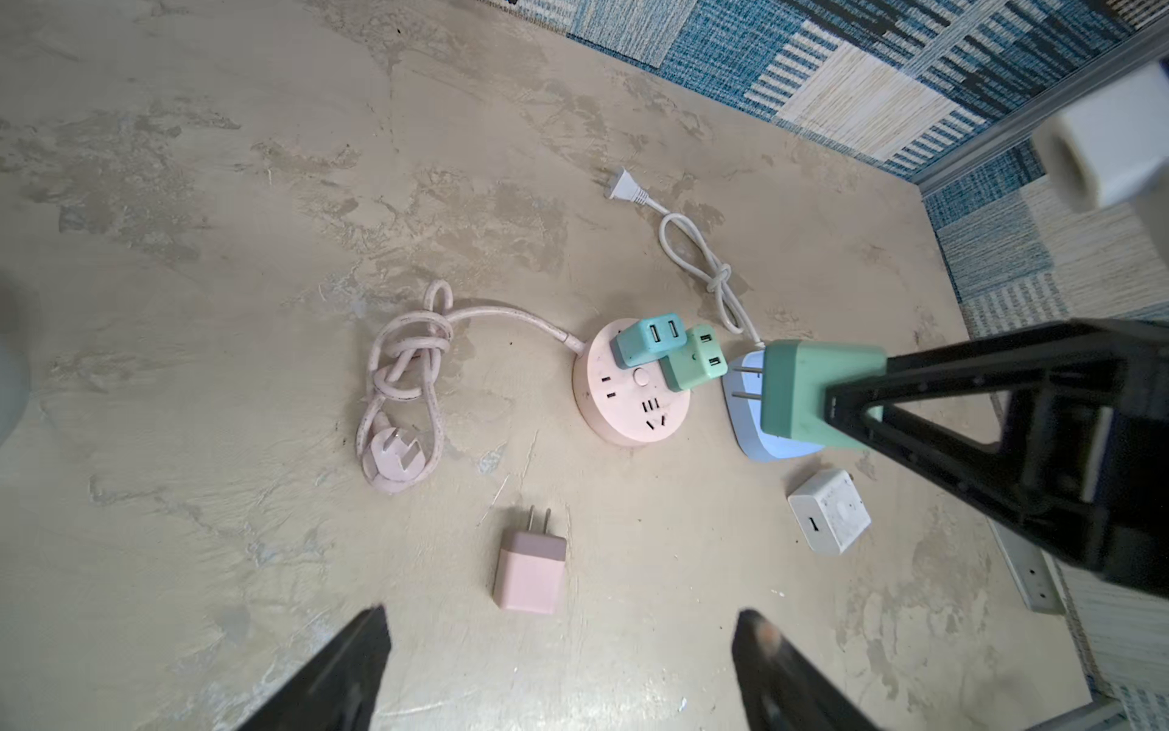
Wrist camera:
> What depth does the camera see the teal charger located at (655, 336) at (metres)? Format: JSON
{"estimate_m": 0.305}
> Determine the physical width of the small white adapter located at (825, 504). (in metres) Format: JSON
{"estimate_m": 0.062}
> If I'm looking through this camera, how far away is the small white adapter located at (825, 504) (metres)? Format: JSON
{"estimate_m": 0.375}
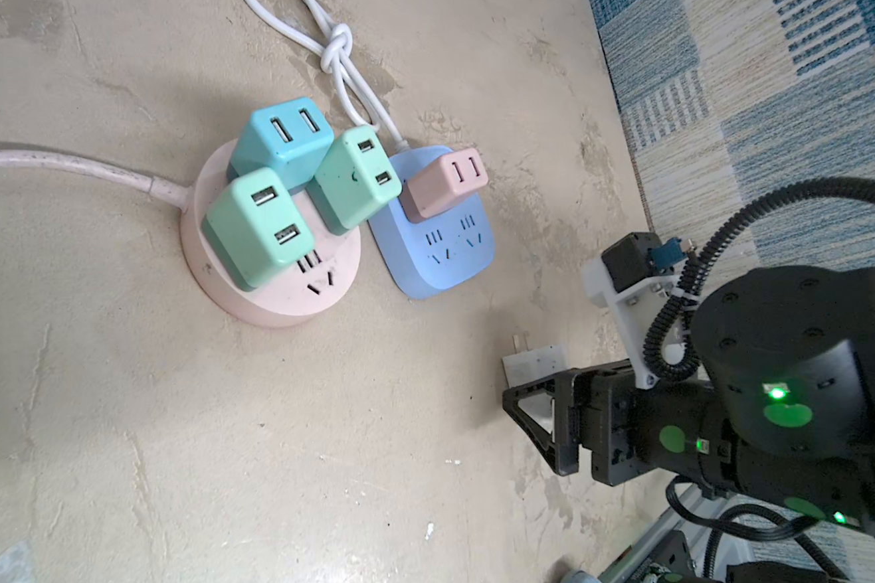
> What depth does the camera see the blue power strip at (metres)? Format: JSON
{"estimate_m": 0.320}
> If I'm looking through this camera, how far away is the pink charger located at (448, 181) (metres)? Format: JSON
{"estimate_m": 0.274}
